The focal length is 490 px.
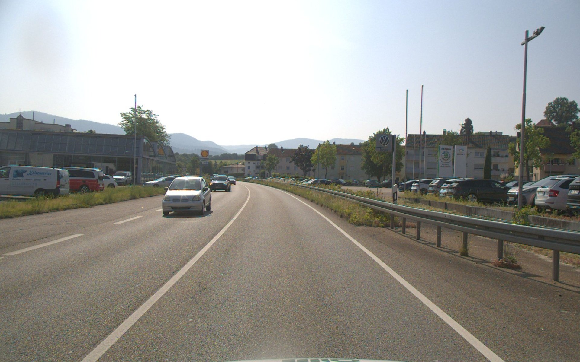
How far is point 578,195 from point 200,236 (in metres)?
12.3

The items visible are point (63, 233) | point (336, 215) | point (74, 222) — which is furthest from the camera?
point (336, 215)

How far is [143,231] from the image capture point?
14.2 m

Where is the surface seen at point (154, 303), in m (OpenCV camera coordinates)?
(-1.70, 1.45, 5.90)

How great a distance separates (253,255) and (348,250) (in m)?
2.16

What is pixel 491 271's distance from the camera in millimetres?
8519

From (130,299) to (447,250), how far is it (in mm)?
7346

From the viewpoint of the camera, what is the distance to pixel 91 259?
9.13 m

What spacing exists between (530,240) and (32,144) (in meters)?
73.6

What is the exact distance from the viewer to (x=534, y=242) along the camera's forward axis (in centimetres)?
770

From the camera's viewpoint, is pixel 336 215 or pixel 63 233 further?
pixel 336 215

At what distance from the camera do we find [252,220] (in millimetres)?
18278

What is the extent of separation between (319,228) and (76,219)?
993cm

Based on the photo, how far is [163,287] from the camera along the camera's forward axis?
22.2ft

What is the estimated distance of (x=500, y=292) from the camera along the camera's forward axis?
22.2 feet

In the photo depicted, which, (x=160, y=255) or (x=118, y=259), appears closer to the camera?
(x=118, y=259)

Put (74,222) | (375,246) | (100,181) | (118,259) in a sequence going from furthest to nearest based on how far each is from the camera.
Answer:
(100,181)
(74,222)
(375,246)
(118,259)

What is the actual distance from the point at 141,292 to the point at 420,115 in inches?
1271

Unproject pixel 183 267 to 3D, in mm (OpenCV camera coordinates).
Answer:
(-1916, 1476, 8427)

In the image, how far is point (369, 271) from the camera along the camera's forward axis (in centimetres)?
810

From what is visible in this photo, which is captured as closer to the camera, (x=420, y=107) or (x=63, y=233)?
(x=63, y=233)

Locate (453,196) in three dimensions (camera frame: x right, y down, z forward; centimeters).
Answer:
(861, 95, 2652)

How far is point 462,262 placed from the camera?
30.8ft
